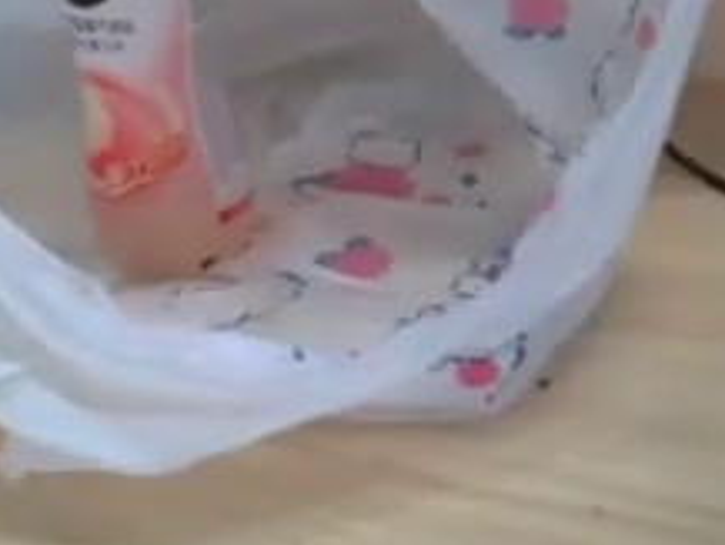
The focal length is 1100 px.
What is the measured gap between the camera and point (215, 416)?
1.022ft

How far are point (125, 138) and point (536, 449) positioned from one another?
19.4 cm

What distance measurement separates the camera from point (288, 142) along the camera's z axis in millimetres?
552

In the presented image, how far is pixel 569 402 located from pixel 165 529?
0.138 meters

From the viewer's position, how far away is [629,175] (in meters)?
0.362

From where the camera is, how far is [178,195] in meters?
0.424

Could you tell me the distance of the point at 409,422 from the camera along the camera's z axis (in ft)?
1.152

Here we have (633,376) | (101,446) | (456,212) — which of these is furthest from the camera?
(456,212)

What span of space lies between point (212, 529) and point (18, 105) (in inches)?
8.34

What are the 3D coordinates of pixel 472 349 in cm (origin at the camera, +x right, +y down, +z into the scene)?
(3.4, 2.4, 33.9)

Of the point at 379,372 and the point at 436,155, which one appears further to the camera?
the point at 436,155

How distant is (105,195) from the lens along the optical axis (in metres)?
0.426

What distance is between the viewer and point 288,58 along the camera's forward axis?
565 mm

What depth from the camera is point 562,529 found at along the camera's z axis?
1.010 feet

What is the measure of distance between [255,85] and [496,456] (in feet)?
0.970

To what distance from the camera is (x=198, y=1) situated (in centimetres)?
40.2

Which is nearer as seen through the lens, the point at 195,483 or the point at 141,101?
the point at 195,483

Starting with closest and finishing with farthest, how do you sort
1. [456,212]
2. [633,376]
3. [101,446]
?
[101,446] < [633,376] < [456,212]

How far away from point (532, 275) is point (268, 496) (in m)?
0.108

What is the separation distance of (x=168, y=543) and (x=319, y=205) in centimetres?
21.2

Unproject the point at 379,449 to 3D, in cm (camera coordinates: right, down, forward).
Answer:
(0.5, 5.6, 34.2)

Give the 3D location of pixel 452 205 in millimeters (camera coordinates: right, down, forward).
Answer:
(40, -28, 490)

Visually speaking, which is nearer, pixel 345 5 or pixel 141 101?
pixel 141 101
